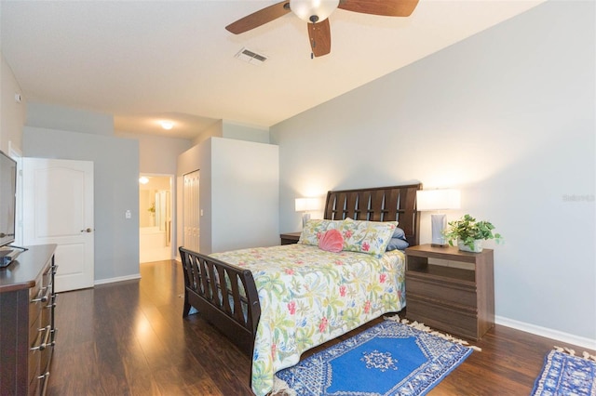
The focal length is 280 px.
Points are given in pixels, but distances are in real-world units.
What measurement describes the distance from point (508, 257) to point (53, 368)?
13.1 feet

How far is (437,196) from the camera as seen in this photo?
9.46ft

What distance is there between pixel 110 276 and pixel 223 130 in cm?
323

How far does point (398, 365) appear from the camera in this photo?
206cm

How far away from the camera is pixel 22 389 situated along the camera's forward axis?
1242 mm

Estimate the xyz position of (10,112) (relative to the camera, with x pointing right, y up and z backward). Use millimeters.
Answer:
(-3539, 1061, -3445)

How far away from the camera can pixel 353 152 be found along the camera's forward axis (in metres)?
4.22

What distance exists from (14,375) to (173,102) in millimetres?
4086

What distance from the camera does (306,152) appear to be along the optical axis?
5.07 metres

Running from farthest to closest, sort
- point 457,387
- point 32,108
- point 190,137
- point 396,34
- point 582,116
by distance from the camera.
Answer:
1. point 190,137
2. point 32,108
3. point 396,34
4. point 582,116
5. point 457,387

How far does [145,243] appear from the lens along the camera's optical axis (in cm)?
790

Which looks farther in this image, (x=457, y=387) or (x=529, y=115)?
(x=529, y=115)

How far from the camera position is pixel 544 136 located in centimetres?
251

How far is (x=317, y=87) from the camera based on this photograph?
414cm

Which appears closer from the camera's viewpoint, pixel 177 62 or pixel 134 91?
pixel 177 62

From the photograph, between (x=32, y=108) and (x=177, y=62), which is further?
(x=32, y=108)

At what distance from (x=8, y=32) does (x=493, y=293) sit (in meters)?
5.32

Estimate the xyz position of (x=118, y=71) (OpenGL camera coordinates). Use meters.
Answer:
(-2.22, 1.57, -3.46)

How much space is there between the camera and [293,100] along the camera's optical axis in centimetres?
463

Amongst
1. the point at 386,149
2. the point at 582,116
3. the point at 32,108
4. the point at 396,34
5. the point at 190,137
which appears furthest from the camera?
the point at 190,137

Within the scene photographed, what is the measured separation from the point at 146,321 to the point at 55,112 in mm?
4019

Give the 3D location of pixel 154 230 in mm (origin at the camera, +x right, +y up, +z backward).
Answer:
(-4593, -1026, -8930)

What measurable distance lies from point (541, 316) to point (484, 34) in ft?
9.08
